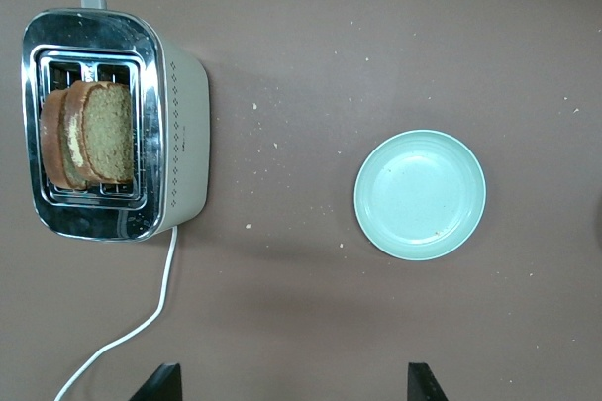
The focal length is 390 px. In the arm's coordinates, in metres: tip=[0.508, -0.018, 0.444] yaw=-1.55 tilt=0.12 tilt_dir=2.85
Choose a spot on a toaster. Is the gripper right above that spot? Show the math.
Toaster: at (89, 43)
Spot straight below the gripper: (323, 207)
Offset right in the image ~ -0.236 m
Offset up in the image ~ 0.207 m
Image right, in the arm's axes = (cos(yaw), sin(yaw)) = (cos(-1.55), sin(-1.55)) = (0.021, -1.000)
Image up, in the arm's axes = (-sin(yaw), cos(yaw)) = (1.000, 0.021)
Move = offset right * image right + offset up * image up = -0.236 * (0.021, -1.000) + 0.207 * (1.000, 0.021) = (0.202, 0.240) m
Target = tip + move = (0.508, -0.018) + (0.202, 0.240) = (0.710, 0.222) m
Distance to move = sqrt(0.202**2 + 0.240**2) = 0.314 m
Lined up (within 0.02 m)? 0.314 >= 0.02, so no
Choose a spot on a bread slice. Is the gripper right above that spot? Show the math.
Bread slice: at (97, 117)
Spot straight below the gripper: (323, 207)
Offset right in the image ~ -0.222 m
Offset up in the image ~ 0.130 m
Image right, in the arm's axes = (cos(yaw), sin(yaw)) = (cos(-1.55), sin(-1.55)) = (0.021, -1.000)
Image up, in the arm's axes = (-sin(yaw), cos(yaw)) = (1.000, 0.021)
Move = offset right * image right + offset up * image up = -0.222 * (0.021, -1.000) + 0.130 * (1.000, 0.021) = (0.125, 0.225) m
Target = tip + move = (0.508, -0.018) + (0.125, 0.225) = (0.633, 0.207) m
Distance to move = sqrt(0.125**2 + 0.225**2) = 0.257 m
Lined up (within 0.02 m)? 0.257 >= 0.02, so no
